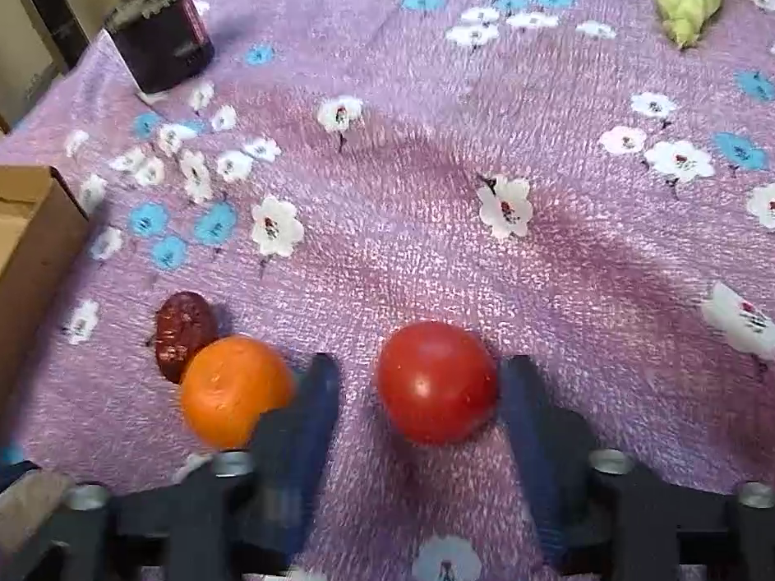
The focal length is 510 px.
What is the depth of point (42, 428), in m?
0.147
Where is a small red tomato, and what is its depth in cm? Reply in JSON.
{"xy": [438, 383], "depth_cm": 11.4}
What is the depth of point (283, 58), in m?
0.271
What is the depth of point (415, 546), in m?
0.112
